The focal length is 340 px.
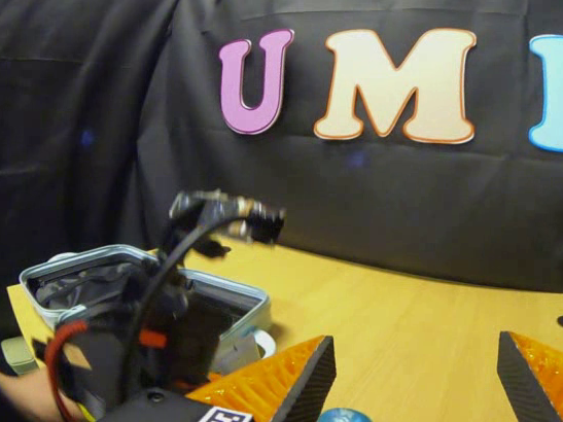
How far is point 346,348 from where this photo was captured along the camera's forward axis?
0.476m

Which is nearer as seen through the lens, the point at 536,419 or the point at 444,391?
the point at 536,419

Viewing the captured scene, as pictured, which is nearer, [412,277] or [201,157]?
[412,277]

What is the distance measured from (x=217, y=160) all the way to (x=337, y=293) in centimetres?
56.0

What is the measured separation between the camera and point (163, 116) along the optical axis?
1096 mm

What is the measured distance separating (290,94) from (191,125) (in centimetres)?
37.8

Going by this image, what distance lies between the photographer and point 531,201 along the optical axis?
523mm

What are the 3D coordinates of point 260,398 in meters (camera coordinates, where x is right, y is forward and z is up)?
(-0.015, 0.101, -0.074)

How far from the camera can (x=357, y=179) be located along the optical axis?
73.9 cm

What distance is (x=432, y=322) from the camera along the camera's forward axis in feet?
1.678

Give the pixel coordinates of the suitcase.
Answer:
(69, 278)

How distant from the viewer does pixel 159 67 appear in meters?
1.108

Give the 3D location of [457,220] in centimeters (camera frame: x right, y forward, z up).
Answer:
(36.7, 62.4, -2.7)

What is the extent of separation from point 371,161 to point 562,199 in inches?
17.07

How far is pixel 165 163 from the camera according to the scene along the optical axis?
1115mm

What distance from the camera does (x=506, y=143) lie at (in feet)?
1.755

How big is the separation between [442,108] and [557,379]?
66.4 centimetres

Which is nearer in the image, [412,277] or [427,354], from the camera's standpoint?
[427,354]
